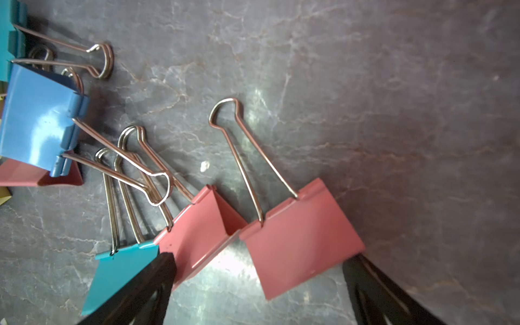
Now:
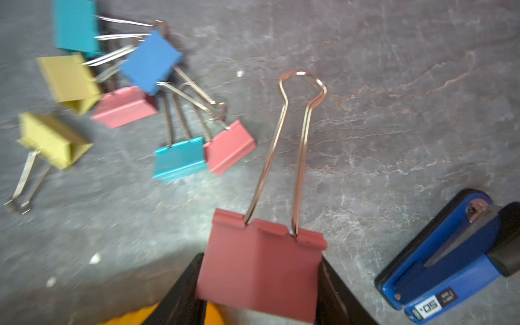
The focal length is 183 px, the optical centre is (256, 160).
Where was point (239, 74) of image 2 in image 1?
[202, 167]
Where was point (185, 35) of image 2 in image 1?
[136, 75]
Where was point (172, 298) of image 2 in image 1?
on the gripper
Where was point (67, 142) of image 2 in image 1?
out of view
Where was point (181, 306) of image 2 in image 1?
on the gripper
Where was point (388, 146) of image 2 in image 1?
out of view
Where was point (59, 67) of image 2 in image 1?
out of view
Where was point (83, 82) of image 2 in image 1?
out of view
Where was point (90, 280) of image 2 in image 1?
out of view
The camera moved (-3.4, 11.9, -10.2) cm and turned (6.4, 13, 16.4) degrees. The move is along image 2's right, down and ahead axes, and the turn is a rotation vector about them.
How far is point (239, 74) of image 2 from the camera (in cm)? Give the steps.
Same point in image 1: (202, 167)
Lens distortion: small, but non-square pixels can throw off triangulation
Depth ≈ 20.4 cm
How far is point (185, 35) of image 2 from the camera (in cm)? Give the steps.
Same point in image 1: (136, 75)
Lens distortion: small, but non-square pixels can throw off triangulation
Depth ≈ 20.3 cm
